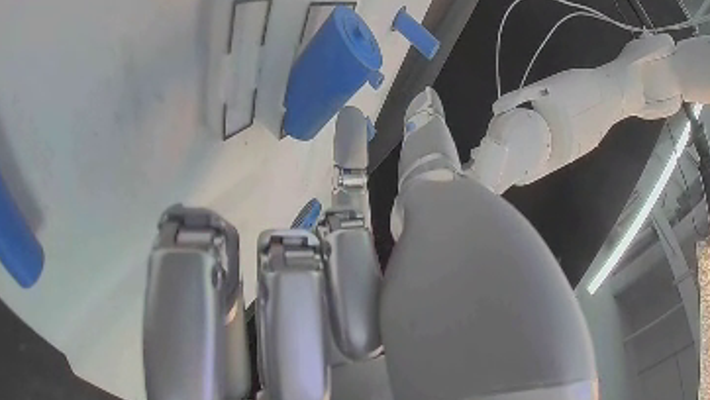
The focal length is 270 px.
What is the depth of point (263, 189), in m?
0.20
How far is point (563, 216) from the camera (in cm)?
93.9
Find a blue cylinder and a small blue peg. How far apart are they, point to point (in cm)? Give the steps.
Blue cylinder: at (332, 71), depth ≈ 11.8 cm
Small blue peg: at (416, 30), depth ≈ 21.2 cm
Offset across the image ≈ 8.6 cm
Depth offset = 21.2 - 11.8 = 9.4 cm
Total distance = sqrt(offset across the image^2 + depth offset^2) = sqrt(8.6^2 + 9.4^2) = 12.7 cm
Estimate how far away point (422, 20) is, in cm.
30.1
